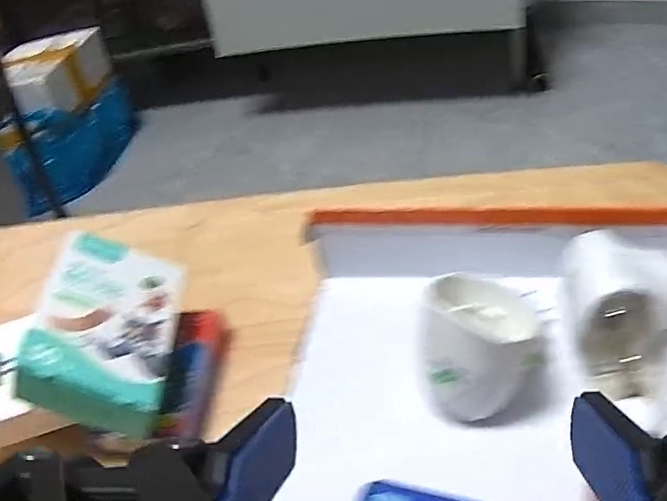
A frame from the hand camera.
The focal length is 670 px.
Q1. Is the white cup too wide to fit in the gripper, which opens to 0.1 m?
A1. no

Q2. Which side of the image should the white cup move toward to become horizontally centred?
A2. left

